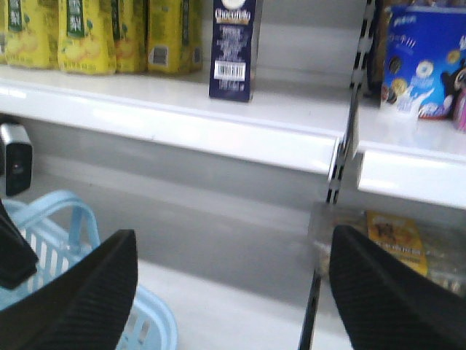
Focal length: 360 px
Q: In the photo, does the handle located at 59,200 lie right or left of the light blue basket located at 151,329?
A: left
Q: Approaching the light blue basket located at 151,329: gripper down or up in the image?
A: down
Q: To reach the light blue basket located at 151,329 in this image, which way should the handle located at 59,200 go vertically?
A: down
